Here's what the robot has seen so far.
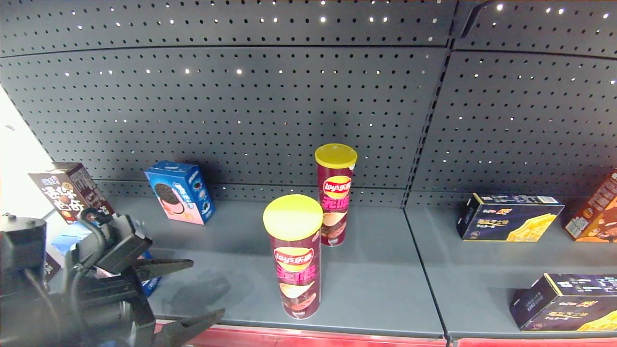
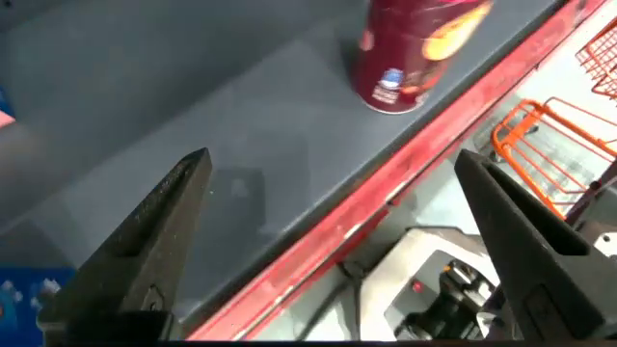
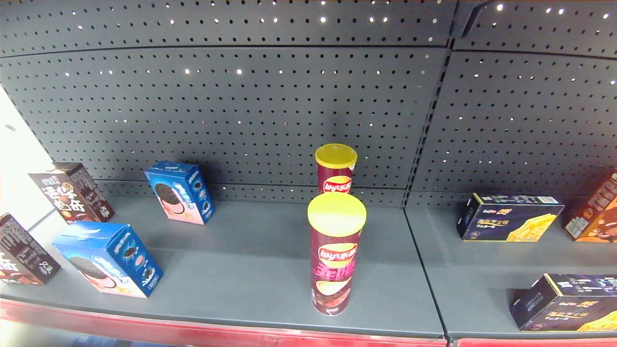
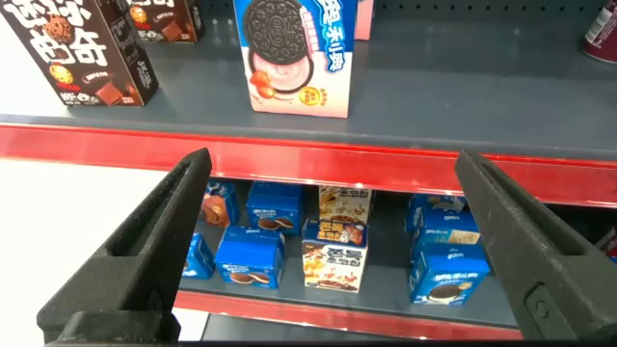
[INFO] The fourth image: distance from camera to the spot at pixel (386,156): 11.3 inches
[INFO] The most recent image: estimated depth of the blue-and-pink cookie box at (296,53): 10.6 inches
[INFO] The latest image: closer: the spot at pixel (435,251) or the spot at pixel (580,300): the spot at pixel (580,300)
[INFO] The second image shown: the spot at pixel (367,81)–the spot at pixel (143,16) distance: 7.8 inches
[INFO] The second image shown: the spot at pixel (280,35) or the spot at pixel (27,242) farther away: the spot at pixel (280,35)
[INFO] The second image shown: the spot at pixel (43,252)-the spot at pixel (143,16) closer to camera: the spot at pixel (43,252)
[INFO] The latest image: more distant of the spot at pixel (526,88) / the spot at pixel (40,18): the spot at pixel (526,88)
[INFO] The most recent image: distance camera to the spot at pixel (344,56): 10.5 inches
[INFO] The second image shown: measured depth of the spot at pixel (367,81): 8.8 inches
